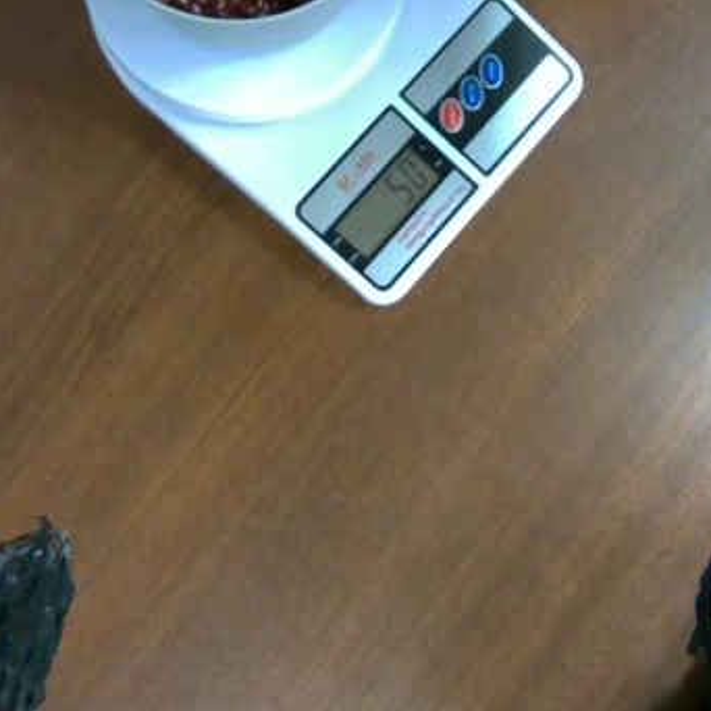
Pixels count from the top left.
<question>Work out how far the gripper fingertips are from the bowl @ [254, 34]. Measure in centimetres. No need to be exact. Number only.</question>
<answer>23</answer>
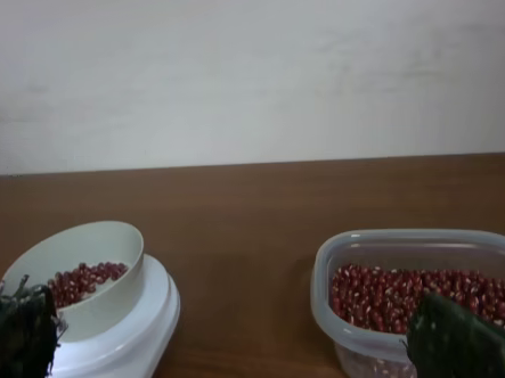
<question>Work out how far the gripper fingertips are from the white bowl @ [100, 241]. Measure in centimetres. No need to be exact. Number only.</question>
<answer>31</answer>
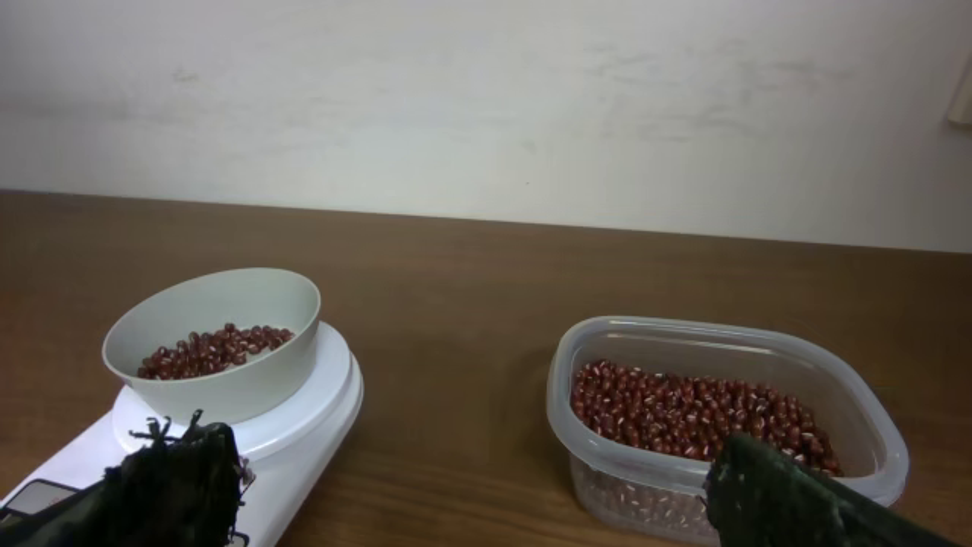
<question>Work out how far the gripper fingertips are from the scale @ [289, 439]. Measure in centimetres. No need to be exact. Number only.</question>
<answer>22</answer>
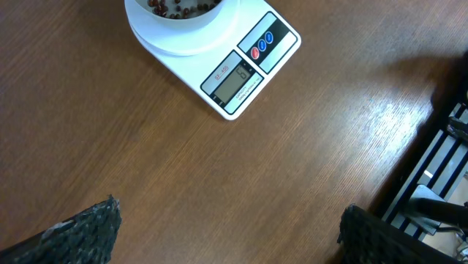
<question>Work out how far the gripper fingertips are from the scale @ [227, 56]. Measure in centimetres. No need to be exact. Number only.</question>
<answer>25</answer>
